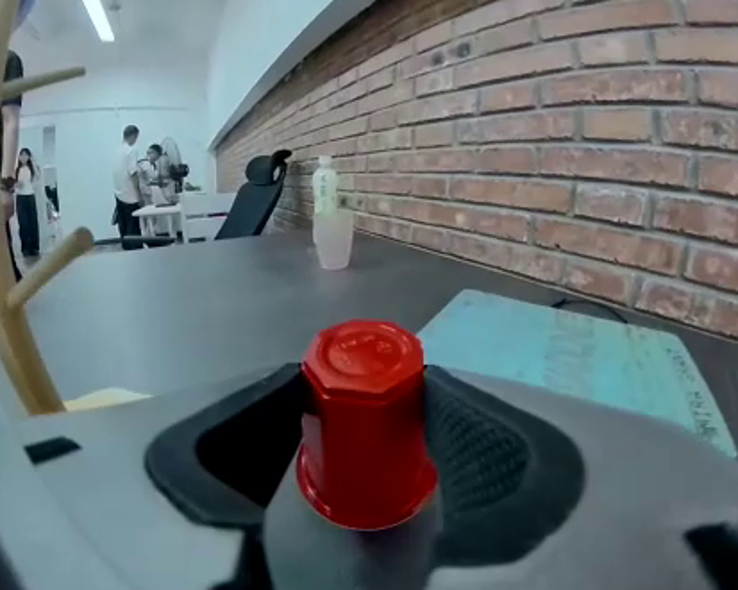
Guess how far the small red cup near (365,424) is from the lens. Answer in mm.
107
Which is nearer to us in this shot, the spot at pixel (285,197) or the spot at pixel (263,387)?
spot at pixel (263,387)
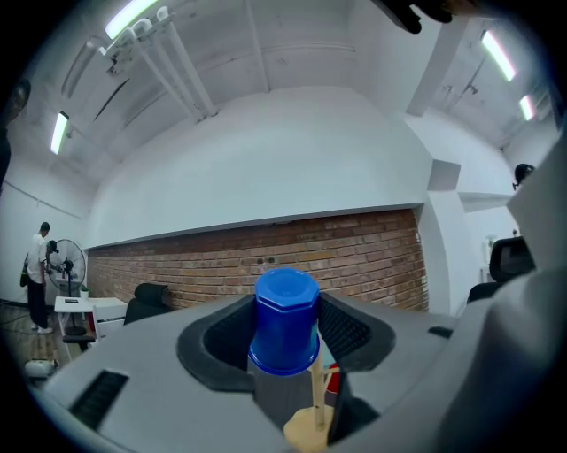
Guess how far the blue cup near (286,318) is from the lens. Answer in mm.
78
Which is nearer to us in this shot, the spot at pixel (367,198) or the spot at pixel (338,119)?
spot at pixel (367,198)
